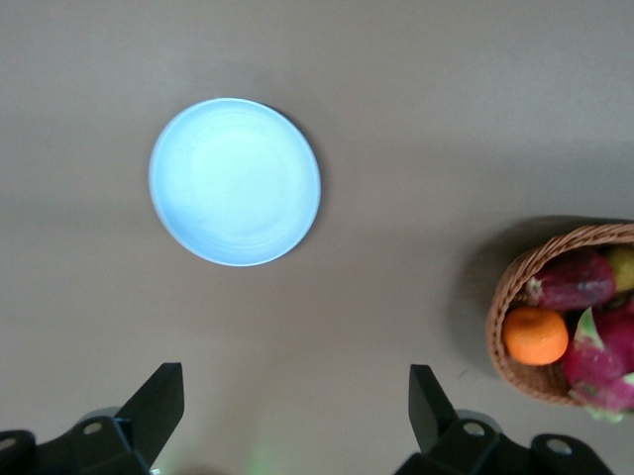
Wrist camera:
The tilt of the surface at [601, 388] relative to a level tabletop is 29°.
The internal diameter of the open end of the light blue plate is 18.9 cm.
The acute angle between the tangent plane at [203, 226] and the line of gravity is 73°.
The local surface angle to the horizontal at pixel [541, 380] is 56°.
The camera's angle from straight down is 18°.
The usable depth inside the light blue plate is 2.0 cm.
